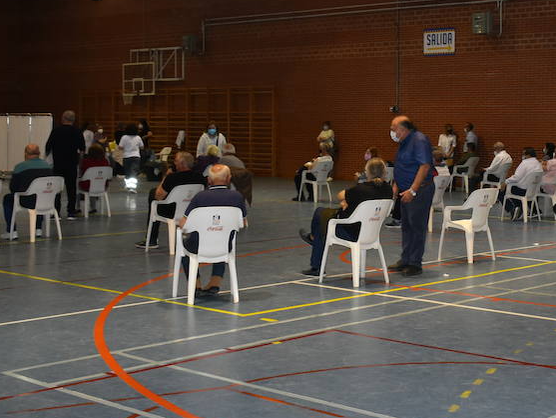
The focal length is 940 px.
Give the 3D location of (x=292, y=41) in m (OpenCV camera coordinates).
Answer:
(0.37, -4.17, 23.59)

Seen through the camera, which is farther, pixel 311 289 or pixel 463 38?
pixel 463 38

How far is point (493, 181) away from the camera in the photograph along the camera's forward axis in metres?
16.5

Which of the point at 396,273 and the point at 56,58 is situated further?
the point at 56,58

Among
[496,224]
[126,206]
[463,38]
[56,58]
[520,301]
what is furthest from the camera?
[56,58]

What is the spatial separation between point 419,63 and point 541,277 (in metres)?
12.6

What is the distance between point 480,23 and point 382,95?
10.9 ft

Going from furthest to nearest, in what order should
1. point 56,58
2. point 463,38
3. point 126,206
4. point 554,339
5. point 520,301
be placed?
point 56,58
point 463,38
point 126,206
point 520,301
point 554,339

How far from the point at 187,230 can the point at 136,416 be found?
2.93 metres

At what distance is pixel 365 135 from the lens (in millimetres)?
21949

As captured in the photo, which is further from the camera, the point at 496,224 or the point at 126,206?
the point at 126,206

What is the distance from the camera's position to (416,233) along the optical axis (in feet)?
29.5

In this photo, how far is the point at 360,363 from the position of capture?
573cm

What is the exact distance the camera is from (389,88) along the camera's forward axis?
70.4 ft

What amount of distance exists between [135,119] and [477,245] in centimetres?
1829

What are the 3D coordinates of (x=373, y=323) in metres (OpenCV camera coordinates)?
(0.70, 0.82, 6.88)

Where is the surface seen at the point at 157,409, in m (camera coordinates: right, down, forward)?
(-0.58, 0.99, 4.97)

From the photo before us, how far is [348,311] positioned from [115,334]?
5.68 ft

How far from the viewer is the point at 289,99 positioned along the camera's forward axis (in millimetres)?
23812

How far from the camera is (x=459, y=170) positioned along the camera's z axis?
63.1ft

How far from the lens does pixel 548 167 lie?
13.3m

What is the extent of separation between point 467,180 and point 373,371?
13.6m

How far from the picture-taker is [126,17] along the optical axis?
28.0 m
